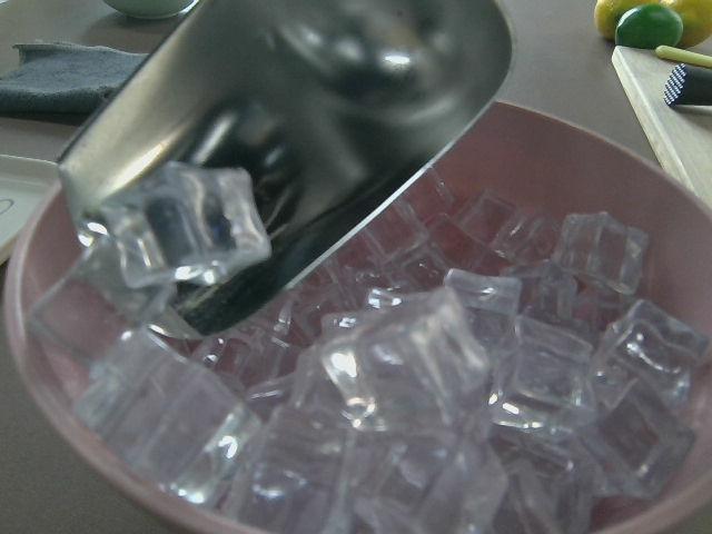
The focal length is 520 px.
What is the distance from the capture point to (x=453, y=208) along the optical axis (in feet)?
0.786

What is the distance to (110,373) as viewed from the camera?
12.4cm

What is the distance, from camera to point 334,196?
6.01 inches

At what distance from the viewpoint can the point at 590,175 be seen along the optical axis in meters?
0.204

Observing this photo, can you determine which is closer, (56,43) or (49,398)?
(49,398)

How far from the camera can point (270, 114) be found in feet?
0.501

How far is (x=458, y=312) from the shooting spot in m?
0.162

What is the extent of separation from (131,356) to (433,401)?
7.6 centimetres

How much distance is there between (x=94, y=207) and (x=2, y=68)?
458 mm

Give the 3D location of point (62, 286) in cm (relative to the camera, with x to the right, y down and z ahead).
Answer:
(-7.6, 0.4, 13.4)

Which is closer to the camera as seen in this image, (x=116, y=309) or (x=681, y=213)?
(x=116, y=309)

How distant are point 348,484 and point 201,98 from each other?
109 millimetres

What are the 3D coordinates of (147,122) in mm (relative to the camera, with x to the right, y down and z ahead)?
(-56, -40, 139)

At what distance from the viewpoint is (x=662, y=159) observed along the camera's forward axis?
1.233 feet

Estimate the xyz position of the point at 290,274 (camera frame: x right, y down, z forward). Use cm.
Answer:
(-1.9, 0.1, 14.7)

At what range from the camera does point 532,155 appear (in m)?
0.220

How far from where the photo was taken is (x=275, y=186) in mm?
151

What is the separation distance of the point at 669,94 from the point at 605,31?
217mm

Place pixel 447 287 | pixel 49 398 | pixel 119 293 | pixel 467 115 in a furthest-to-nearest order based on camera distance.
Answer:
1. pixel 447 287
2. pixel 467 115
3. pixel 119 293
4. pixel 49 398

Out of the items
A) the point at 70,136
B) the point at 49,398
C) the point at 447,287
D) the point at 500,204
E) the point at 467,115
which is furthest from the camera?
the point at 70,136

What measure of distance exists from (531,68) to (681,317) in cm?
42.9

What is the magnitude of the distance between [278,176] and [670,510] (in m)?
0.122

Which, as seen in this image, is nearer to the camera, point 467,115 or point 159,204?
point 159,204
